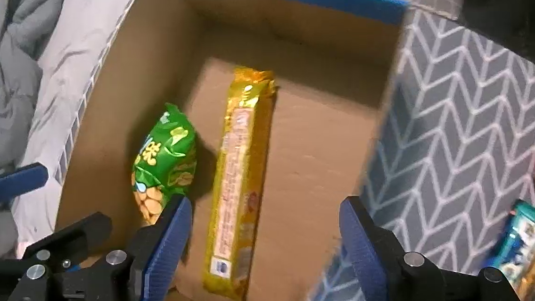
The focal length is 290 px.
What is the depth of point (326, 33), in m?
0.223
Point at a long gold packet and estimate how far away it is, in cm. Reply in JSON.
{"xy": [241, 164], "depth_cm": 24.7}
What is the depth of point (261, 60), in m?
0.289
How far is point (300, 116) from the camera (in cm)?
26.7
